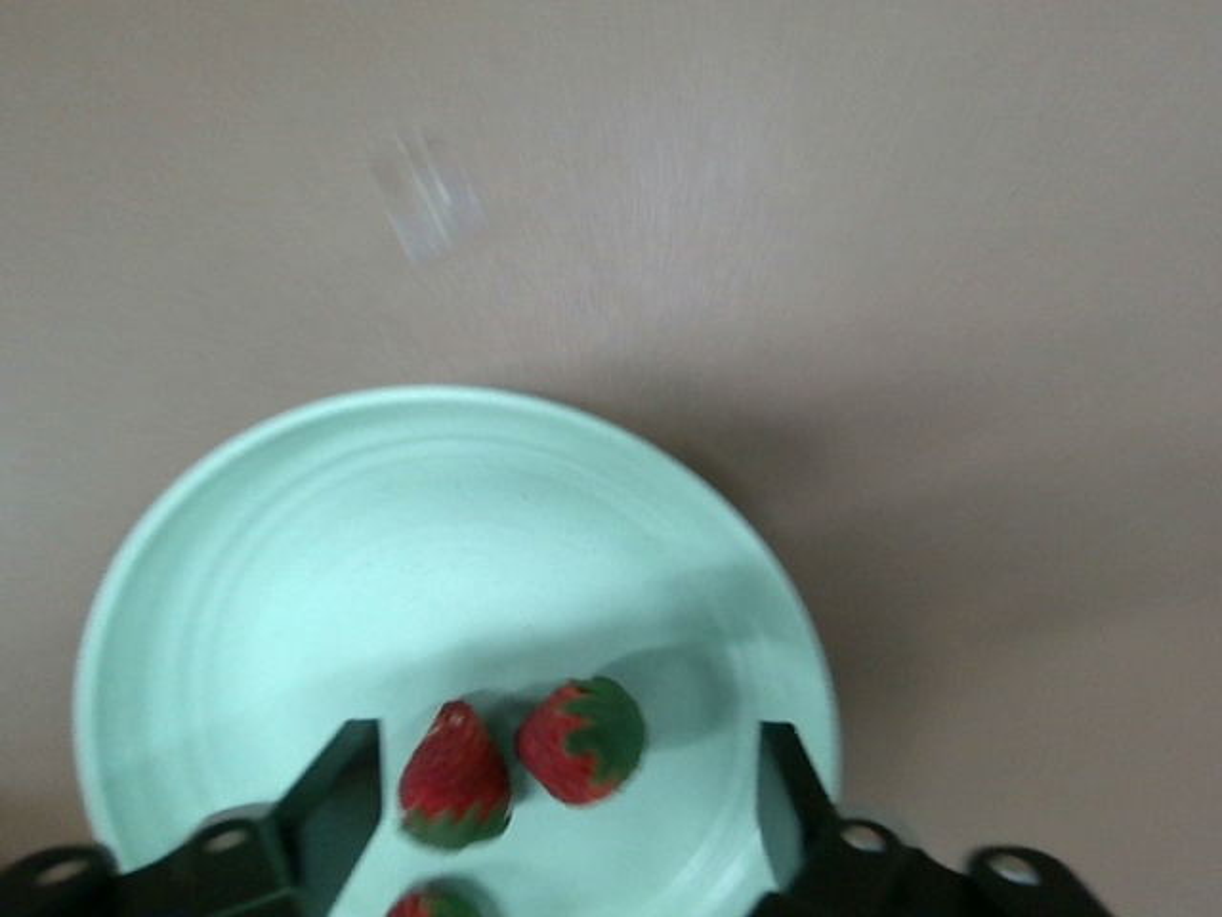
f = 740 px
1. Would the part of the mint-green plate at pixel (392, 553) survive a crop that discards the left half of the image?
no
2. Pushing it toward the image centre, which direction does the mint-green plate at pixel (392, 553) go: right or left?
right
